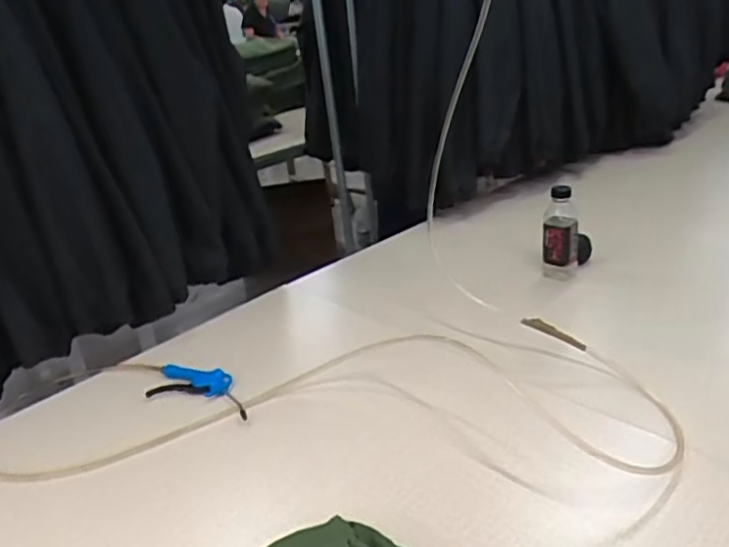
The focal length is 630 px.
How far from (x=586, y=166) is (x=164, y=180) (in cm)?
153.3

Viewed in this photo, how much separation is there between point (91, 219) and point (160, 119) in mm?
220

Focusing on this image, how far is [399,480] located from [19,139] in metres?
0.826

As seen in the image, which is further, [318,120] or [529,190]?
[529,190]

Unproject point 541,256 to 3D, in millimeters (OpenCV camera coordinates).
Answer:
(391, -38, 1384)

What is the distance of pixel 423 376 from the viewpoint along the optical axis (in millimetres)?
1028

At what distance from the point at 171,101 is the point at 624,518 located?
39.24 inches

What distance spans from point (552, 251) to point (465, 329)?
30.5 centimetres

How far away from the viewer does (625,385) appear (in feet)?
3.229

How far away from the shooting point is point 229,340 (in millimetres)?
1310

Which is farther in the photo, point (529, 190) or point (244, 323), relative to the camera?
point (529, 190)

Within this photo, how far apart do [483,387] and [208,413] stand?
1.432 ft

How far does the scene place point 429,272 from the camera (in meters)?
1.284

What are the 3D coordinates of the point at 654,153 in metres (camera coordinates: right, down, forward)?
(1.128, -0.468, 2.439)

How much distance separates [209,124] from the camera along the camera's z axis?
1231 mm

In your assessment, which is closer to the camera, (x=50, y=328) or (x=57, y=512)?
(x=57, y=512)

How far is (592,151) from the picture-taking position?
2.163 meters

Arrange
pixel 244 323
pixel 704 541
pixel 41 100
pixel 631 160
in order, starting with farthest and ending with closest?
pixel 631 160, pixel 244 323, pixel 41 100, pixel 704 541

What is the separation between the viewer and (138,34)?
1.113 metres

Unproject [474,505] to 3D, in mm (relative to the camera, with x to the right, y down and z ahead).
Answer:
(138, 289, 782)

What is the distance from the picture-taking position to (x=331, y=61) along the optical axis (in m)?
1.644

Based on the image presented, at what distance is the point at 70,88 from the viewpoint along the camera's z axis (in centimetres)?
108.0

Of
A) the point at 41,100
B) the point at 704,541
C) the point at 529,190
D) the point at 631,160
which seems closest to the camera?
the point at 704,541
